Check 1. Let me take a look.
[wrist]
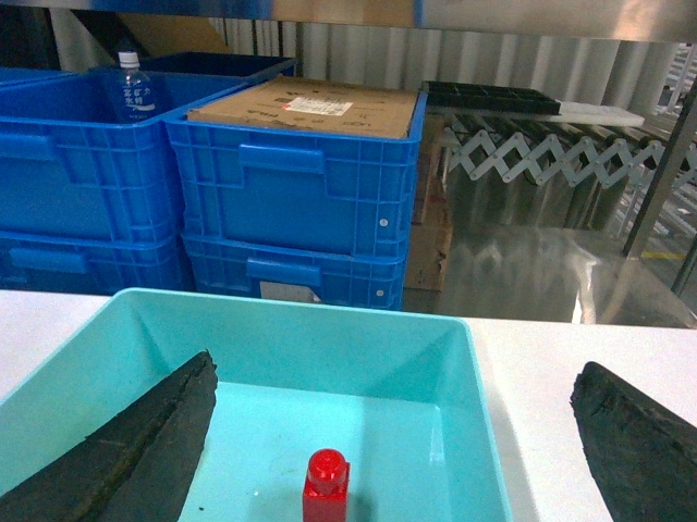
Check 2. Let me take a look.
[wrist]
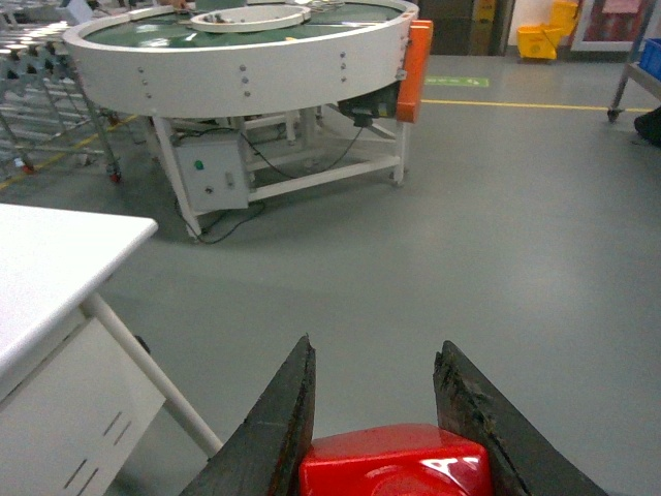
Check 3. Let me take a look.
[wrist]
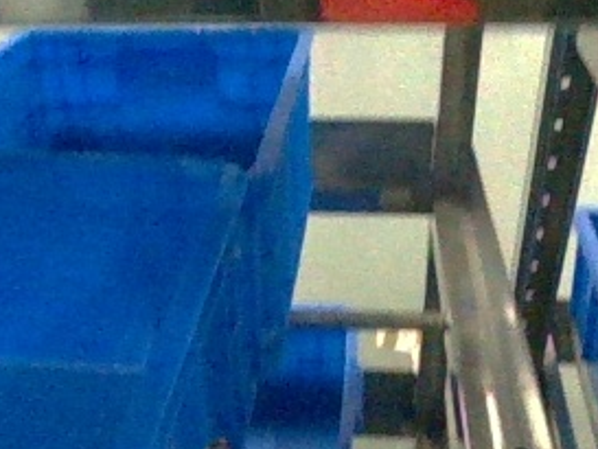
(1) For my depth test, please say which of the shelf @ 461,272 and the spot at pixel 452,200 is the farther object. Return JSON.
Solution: {"estimate": "spot at pixel 452,200"}
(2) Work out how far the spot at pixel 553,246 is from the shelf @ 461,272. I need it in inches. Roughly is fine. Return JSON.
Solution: {"estimate_in": 11}
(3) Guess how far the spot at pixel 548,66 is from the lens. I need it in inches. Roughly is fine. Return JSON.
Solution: {"estimate_in": 34}
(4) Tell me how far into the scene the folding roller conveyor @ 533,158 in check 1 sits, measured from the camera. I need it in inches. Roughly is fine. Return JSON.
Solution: {"estimate_in": 56}
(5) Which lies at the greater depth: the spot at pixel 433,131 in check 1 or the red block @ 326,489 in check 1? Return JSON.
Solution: {"estimate": "spot at pixel 433,131 in check 1"}
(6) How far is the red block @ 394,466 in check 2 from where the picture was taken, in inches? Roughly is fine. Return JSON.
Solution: {"estimate_in": 3}
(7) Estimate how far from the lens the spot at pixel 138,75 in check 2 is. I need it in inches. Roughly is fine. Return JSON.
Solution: {"estimate_in": 60}
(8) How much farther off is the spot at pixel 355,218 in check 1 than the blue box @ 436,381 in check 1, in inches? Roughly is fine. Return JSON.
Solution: {"estimate_in": 6}
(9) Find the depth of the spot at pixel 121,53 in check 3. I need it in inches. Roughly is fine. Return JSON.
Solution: {"estimate_in": 39}
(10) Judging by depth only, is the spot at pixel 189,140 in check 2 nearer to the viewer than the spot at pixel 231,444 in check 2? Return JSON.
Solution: {"estimate": false}
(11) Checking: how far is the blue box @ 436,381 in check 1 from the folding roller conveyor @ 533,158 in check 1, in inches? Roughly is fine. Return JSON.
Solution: {"estimate_in": 48}
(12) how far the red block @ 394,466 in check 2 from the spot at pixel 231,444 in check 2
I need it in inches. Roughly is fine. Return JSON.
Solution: {"estimate_in": 1}
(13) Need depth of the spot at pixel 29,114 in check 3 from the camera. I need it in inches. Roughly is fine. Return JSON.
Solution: {"estimate_in": 38}
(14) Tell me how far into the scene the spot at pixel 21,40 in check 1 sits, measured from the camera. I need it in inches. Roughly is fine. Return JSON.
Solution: {"estimate_in": 44}
